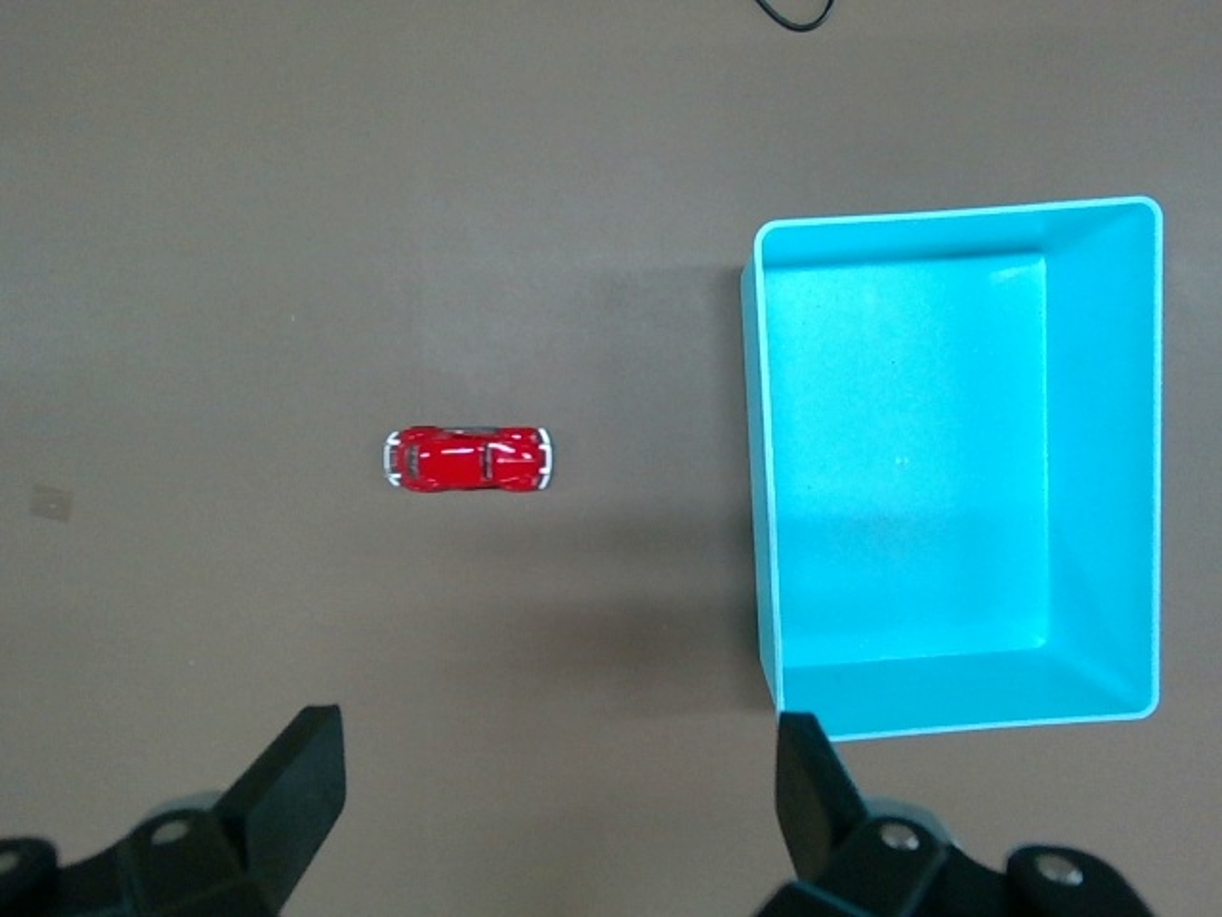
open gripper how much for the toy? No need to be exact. 0.04 m
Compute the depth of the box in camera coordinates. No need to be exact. 0.48 m
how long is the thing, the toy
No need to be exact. 0.12 m
